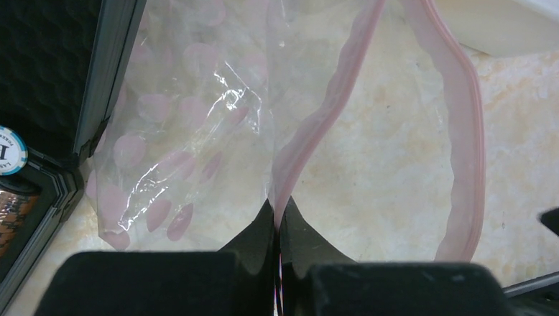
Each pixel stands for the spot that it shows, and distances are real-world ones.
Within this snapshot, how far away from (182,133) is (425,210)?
0.294 meters

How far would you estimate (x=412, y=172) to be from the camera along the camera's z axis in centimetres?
36.4

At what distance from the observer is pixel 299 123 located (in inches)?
13.22

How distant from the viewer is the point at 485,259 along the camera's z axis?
393 millimetres

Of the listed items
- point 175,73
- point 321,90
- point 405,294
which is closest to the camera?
point 405,294

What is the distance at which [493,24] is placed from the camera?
267 mm

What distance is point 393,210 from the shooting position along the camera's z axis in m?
0.364

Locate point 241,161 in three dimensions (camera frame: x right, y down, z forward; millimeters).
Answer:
(-40, 3, 327)

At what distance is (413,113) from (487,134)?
0.346ft

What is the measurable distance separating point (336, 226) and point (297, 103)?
14.5cm

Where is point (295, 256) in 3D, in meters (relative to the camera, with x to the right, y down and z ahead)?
(0.004, 0.025, 0.079)

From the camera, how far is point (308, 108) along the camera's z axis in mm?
337

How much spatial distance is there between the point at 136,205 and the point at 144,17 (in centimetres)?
18.4

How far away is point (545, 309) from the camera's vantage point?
37.7cm

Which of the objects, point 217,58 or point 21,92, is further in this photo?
point 217,58

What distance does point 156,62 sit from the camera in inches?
11.96

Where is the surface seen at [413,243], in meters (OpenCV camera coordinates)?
(0.162, 0.104, 0.373)

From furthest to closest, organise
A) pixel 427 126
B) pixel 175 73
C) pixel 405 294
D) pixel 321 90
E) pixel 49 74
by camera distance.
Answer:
pixel 427 126 → pixel 321 90 → pixel 175 73 → pixel 49 74 → pixel 405 294

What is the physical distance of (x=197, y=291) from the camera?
0.101 ft

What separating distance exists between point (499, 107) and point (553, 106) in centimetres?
8.0

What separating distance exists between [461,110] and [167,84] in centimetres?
33.3

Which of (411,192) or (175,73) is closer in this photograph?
(175,73)

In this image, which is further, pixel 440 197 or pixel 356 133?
pixel 440 197
